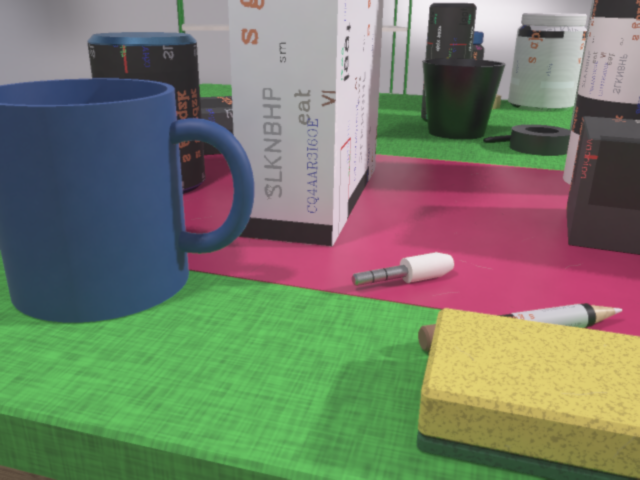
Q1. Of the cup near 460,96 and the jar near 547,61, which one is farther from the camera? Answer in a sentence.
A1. The farther one is the jar.

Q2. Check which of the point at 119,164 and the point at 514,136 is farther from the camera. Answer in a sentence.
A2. The point at 514,136 is the more distant one.

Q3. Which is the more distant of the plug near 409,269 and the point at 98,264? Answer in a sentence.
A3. The plug near 409,269 is deeper.

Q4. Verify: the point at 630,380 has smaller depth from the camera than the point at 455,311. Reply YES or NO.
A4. YES

